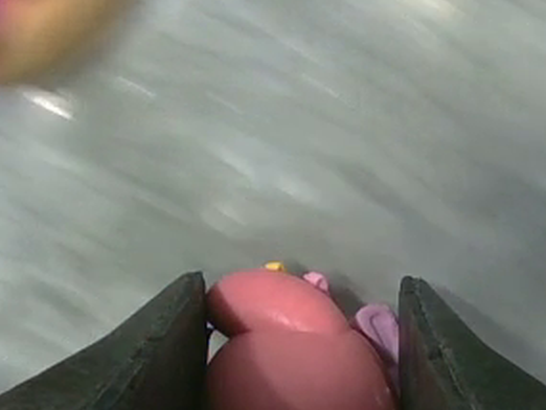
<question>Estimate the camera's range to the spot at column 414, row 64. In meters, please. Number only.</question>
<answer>0.152</answer>
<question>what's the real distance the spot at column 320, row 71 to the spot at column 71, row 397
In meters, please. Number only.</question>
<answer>0.091</answer>
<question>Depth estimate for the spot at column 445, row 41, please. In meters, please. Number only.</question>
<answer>0.150</answer>
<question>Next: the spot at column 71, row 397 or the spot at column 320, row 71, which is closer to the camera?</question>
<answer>spot at column 71, row 397</answer>
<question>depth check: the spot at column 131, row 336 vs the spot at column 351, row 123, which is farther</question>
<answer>spot at column 351, row 123</answer>
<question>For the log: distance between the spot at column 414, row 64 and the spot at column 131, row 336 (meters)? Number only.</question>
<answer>0.080</answer>
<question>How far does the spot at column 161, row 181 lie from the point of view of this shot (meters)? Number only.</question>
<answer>0.168</answer>
